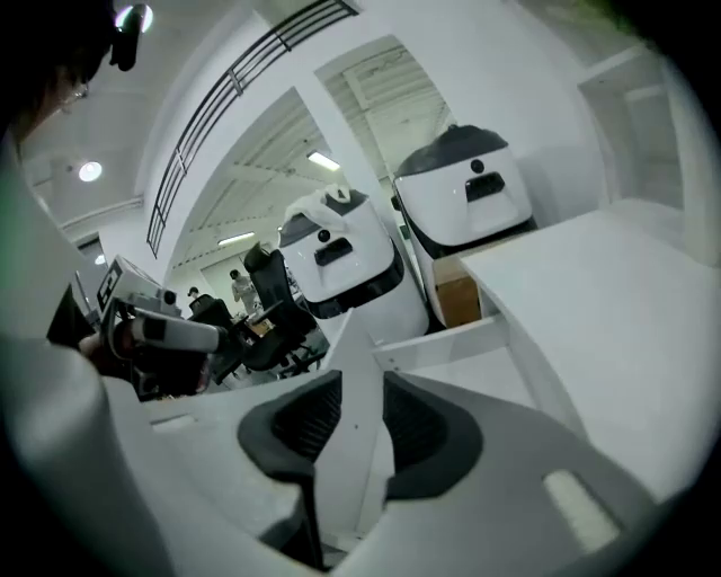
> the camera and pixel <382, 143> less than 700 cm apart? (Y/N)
Y
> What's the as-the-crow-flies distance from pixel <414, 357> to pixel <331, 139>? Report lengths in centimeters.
Approximately 163.6 cm
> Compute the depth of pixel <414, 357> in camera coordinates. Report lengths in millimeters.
Approximately 352 mm
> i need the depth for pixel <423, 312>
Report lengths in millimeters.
Approximately 907 mm
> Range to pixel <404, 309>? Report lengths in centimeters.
Approximately 83.3 cm
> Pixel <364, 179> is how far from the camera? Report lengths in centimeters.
Approximately 123.0 cm
